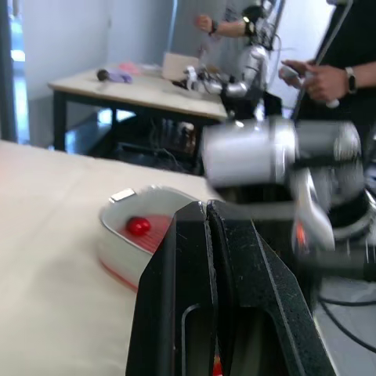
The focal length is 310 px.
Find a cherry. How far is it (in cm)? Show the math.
Location: (136, 226)
Endpoints: (125, 226), (150, 226)
Size in pixels = 150 - 125 = 25 px
Physical size ≈ 3.4 cm
Distance from the camera = focal length · physical size / size in pixels = 310 · 3.4 / 25 = 42.2 cm
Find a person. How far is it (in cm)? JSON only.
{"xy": [364, 62], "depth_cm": 90.8}
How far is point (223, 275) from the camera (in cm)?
6.4
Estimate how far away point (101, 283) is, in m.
0.373
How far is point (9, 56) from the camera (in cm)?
108.4
